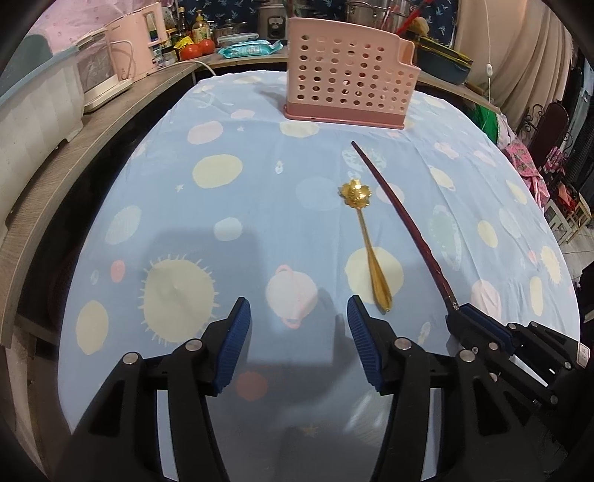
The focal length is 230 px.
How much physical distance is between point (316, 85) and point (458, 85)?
822 mm

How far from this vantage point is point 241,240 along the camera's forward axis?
0.17m

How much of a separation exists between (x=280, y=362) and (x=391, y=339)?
0.249 ft

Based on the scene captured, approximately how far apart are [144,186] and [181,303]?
0.491ft

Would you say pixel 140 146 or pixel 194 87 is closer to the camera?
pixel 140 146

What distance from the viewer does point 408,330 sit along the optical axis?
137 millimetres

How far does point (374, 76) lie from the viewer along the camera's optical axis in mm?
231

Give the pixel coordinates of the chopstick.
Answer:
(401, 215)

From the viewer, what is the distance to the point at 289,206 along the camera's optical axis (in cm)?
19.3

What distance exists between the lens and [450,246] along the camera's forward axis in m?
0.18

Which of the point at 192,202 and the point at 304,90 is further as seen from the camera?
the point at 304,90

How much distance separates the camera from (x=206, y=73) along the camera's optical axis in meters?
0.49

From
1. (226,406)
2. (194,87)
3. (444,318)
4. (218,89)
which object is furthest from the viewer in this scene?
(194,87)

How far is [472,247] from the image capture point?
0.18 metres

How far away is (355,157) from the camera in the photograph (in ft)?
0.78

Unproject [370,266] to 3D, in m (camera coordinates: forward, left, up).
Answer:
(0.164, -0.054, -0.019)

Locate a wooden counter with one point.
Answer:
[74, 156]

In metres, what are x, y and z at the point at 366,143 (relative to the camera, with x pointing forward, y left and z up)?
(0.254, -0.085, 0.120)

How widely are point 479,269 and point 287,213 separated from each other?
7.38 inches
